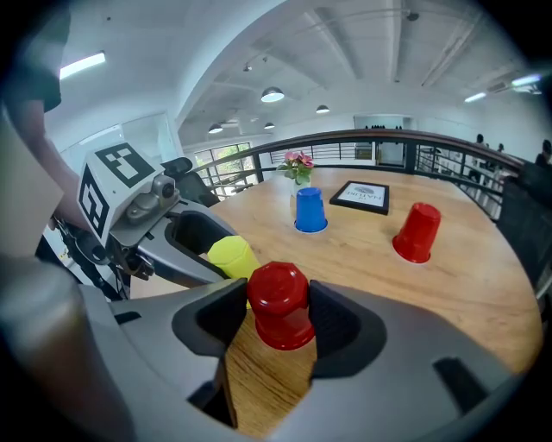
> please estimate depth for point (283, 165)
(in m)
approximately 0.389 metres
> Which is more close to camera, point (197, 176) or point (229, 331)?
point (229, 331)
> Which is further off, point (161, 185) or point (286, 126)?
point (286, 126)
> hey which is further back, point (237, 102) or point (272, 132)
point (272, 132)
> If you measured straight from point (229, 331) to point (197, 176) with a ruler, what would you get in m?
approximately 1.428 metres
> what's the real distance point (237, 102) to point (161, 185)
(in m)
approximately 5.638 metres
